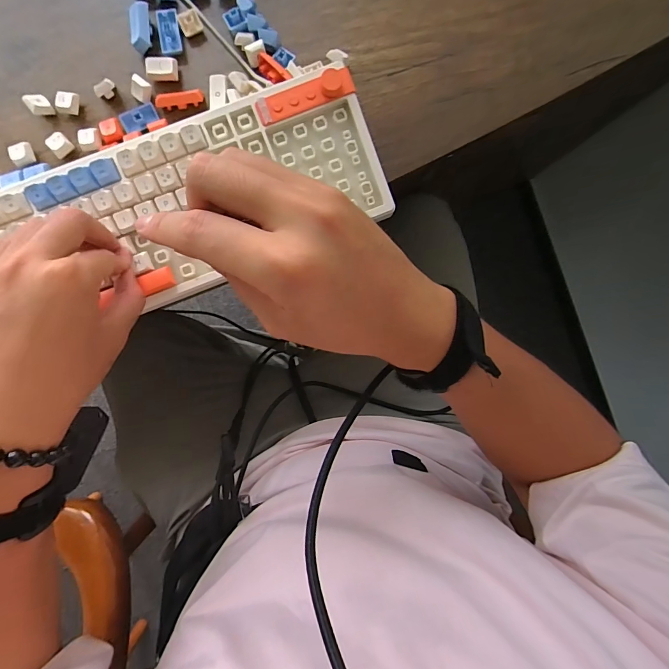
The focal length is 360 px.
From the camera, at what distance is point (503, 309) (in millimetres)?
1528

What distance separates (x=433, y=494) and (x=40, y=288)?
12.47 inches

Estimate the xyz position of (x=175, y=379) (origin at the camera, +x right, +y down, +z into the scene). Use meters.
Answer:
(-0.237, 0.067, 0.539)

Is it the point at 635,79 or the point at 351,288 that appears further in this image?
the point at 635,79

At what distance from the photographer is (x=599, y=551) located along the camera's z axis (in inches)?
9.43

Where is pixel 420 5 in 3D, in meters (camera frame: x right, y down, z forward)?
(0.083, -0.319, 0.349)

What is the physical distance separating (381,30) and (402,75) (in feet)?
0.149

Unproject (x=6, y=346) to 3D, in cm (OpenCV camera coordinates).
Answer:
(-19.2, 0.7, 21.0)

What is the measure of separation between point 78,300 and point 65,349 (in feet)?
0.102

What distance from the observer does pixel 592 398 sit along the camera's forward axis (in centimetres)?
129.0

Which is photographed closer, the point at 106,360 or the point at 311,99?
the point at 106,360

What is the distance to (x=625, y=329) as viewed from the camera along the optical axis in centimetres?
92.9

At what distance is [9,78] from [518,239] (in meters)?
1.362

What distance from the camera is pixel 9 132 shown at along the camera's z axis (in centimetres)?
33.8

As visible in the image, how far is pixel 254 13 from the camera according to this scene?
0.328 meters

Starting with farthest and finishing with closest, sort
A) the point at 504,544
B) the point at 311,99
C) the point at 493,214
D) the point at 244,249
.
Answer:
1. the point at 493,214
2. the point at 311,99
3. the point at 504,544
4. the point at 244,249

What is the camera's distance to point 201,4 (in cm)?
34.2

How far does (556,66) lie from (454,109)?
10.9cm

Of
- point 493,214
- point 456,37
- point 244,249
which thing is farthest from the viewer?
point 493,214

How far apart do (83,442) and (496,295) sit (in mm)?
1536

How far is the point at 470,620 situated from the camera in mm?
206

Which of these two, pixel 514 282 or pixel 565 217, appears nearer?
pixel 565 217

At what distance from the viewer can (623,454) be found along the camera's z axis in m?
0.283
